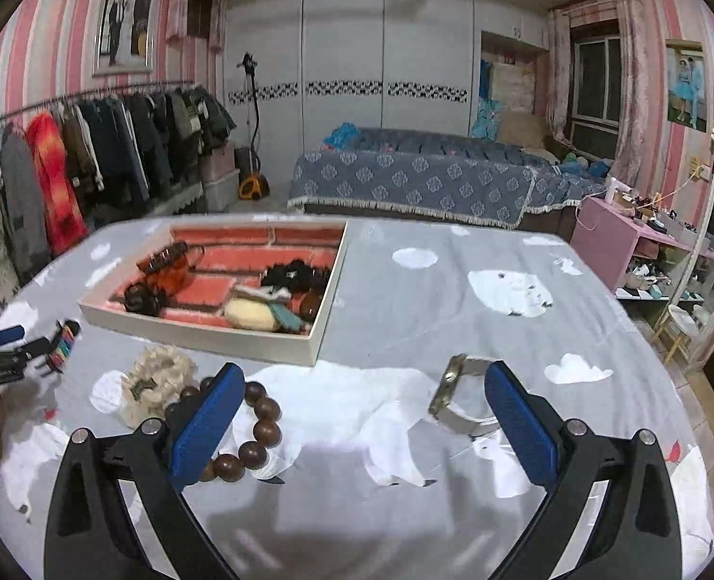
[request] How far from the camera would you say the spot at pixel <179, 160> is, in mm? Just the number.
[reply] 1811
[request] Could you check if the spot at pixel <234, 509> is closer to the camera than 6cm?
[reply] no
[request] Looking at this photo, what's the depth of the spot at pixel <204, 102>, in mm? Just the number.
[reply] 1885
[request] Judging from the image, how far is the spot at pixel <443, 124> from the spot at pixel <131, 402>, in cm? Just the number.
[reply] 356.5
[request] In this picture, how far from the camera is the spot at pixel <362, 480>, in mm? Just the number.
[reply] 160
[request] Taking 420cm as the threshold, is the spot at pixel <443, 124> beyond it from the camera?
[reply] no
